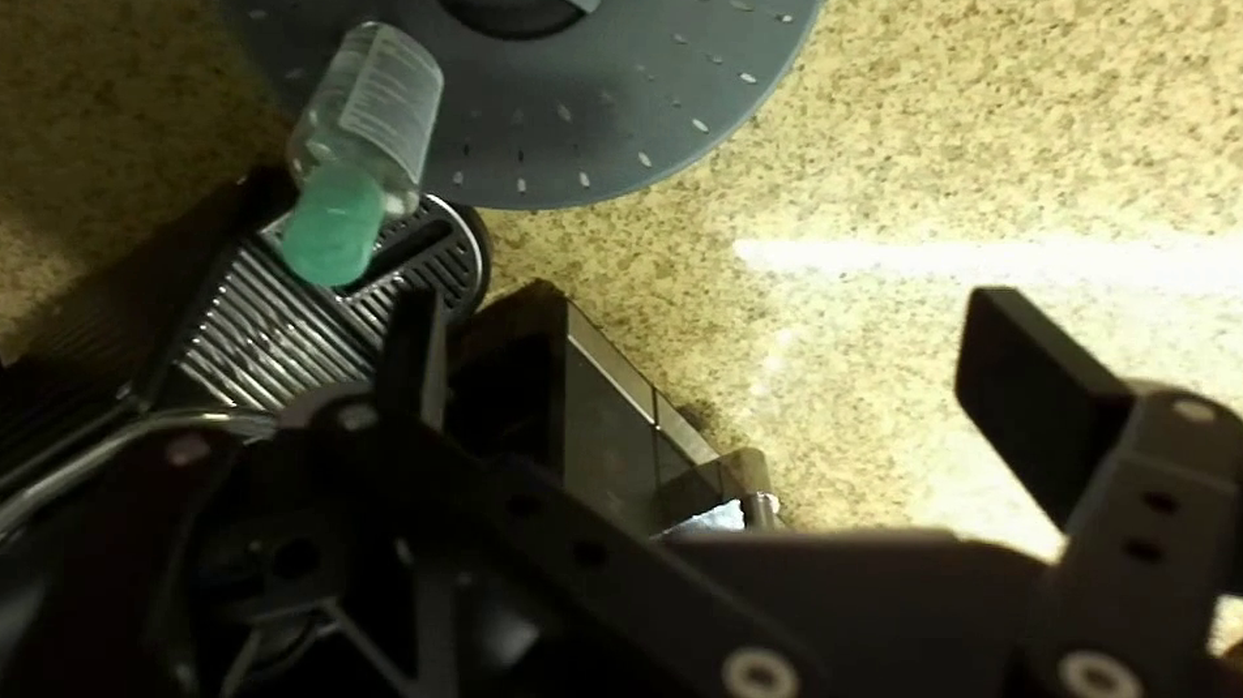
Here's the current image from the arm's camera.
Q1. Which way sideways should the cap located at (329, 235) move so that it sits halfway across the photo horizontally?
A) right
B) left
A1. A)

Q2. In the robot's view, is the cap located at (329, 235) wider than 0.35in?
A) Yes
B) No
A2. A)

